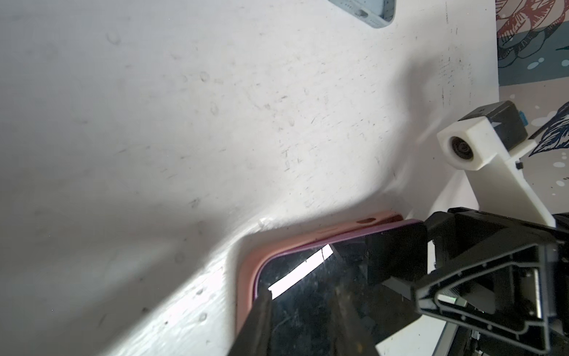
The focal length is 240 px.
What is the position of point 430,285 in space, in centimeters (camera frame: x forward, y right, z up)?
(15.1, 9.1, -6.2)

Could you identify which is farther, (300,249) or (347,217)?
(347,217)

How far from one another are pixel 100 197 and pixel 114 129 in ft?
0.072

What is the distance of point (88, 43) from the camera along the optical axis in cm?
8.0

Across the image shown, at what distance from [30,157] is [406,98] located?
0.755 feet

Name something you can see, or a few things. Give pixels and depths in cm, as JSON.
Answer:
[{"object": "phone case", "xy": [246, 287], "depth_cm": 11.8}]

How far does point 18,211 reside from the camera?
77 mm

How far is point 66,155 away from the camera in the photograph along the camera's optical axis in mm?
81

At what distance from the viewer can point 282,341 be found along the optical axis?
0.414 feet

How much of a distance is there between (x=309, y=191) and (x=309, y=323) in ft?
0.214

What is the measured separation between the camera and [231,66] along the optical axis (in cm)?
10.7

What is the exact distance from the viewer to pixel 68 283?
0.086m

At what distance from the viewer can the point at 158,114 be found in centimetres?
9.3

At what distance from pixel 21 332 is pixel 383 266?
0.554ft

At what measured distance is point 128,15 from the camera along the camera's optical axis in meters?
0.085

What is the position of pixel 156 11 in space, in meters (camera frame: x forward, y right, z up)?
(0.089, -0.046, 0.057)

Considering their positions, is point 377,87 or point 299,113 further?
point 377,87

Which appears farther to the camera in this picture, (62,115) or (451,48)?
(451,48)
